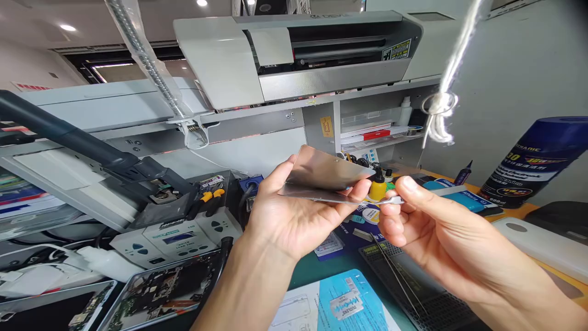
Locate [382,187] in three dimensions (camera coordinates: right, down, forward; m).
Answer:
(0.232, 0.076, 0.377)

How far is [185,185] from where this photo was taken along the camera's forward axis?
0.331 m

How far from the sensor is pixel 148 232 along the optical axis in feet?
0.857

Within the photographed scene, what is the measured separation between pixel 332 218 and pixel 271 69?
33.8 centimetres

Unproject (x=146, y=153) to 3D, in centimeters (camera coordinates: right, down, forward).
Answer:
(-40.5, -4.3, 40.8)

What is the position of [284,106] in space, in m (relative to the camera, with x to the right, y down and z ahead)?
(-0.014, -0.149, 0.279)

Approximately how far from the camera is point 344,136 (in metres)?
0.361

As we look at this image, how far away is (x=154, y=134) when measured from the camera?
391mm

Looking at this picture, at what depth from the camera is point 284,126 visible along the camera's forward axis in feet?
1.572

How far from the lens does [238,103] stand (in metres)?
0.249

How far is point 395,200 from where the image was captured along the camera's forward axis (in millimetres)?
126

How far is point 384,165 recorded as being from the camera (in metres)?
0.558

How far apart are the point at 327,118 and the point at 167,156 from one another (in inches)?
20.13

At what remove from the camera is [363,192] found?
14.2 cm
